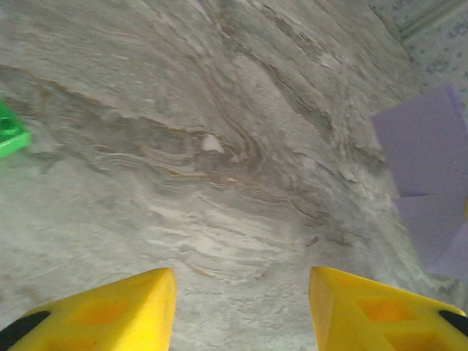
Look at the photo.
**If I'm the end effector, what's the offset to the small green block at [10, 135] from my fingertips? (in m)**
left: 0.132, up: 0.023 and forward: 0.085

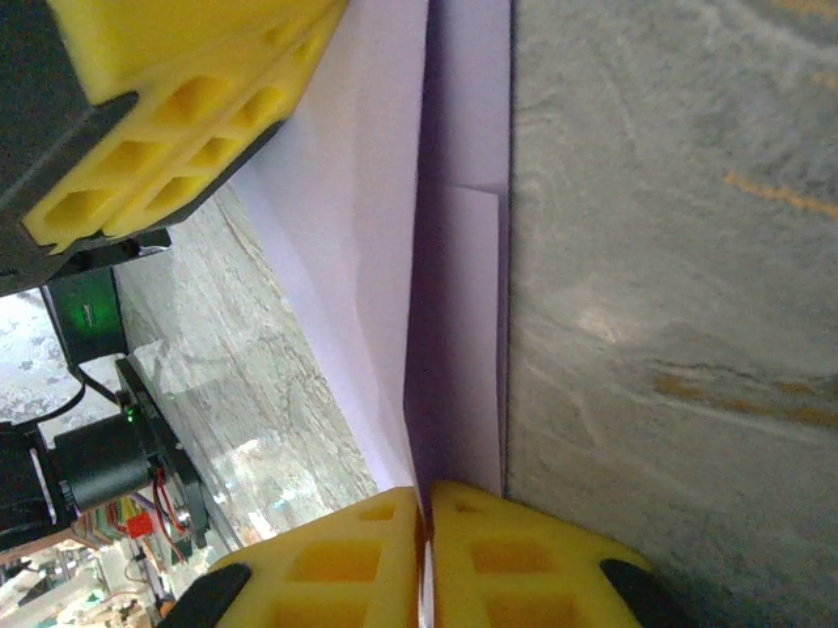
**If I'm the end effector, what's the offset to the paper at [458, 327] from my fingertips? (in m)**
right: 0.005, up: 0.037 and back: 0.000

